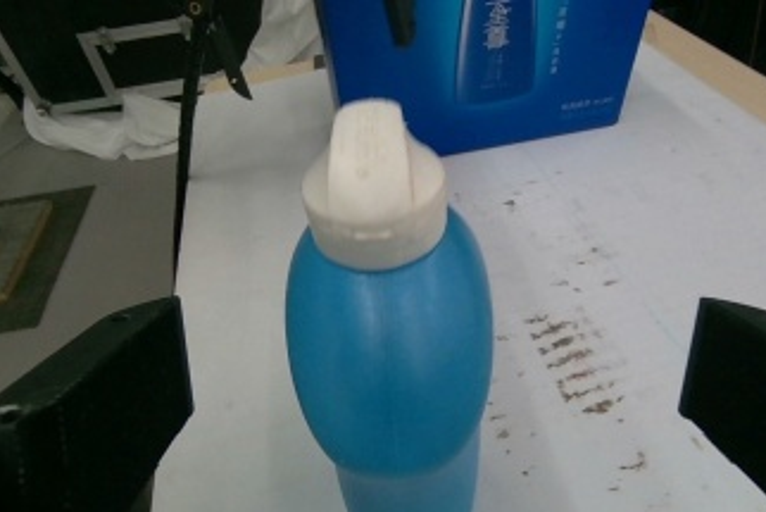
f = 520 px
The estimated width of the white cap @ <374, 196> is 3.1 centimeters.
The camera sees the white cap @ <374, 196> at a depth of 10.5 centimeters.
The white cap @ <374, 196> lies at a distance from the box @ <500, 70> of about 34.3 centimeters.
